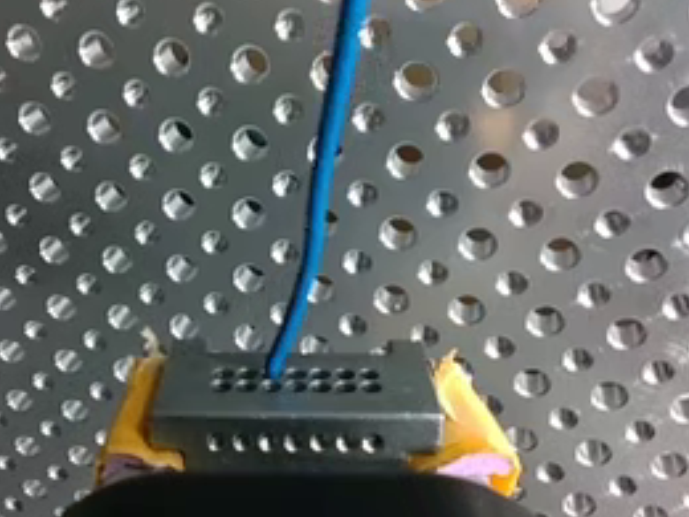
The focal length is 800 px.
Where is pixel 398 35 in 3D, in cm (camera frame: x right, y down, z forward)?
(1.2, -5.1, 18.6)

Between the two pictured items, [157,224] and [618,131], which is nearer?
[618,131]

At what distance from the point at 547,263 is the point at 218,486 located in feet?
0.468

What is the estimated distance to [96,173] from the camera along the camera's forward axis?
216 millimetres

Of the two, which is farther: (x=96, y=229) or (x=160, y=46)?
(x=96, y=229)

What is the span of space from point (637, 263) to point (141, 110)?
13.1 centimetres

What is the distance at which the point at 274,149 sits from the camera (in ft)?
0.669

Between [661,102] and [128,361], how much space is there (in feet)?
0.542

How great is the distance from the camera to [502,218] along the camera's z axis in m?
0.203

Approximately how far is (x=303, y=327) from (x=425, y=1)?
0.095 meters

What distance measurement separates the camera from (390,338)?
0.225 metres

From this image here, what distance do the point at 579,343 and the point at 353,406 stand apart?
0.120m

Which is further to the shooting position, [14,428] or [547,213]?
[14,428]

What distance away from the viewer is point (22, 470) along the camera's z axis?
0.277 m

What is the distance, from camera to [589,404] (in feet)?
0.734

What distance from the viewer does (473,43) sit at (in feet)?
0.608

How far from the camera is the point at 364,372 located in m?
0.120

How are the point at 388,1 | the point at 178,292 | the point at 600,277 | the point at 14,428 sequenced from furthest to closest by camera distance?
the point at 14,428, the point at 178,292, the point at 600,277, the point at 388,1

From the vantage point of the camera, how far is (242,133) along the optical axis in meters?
0.205

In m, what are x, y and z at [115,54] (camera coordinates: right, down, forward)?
(-0.058, -0.051, 0.199)

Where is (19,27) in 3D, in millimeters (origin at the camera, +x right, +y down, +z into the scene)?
(-82, -59, 199)

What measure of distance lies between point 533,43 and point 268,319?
102mm

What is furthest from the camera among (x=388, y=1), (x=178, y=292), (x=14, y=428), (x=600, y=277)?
(x=14, y=428)
